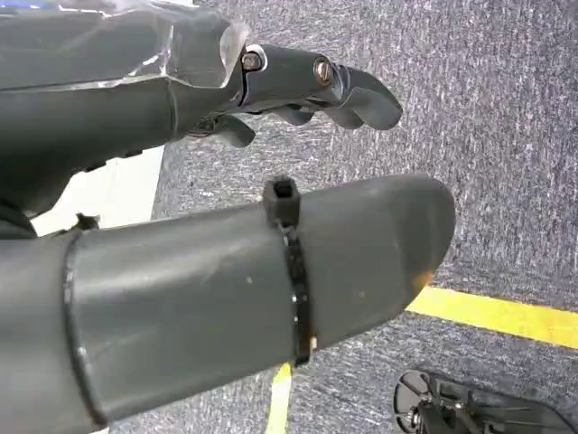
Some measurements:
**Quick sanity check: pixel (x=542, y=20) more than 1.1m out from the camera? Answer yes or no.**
No

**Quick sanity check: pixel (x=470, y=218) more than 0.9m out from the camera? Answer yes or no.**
No

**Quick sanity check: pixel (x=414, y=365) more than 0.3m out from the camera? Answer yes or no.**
Yes

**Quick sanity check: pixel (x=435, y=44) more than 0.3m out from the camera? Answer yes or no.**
Yes

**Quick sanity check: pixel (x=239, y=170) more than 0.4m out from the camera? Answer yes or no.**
Yes

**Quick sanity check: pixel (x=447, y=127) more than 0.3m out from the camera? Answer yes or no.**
Yes

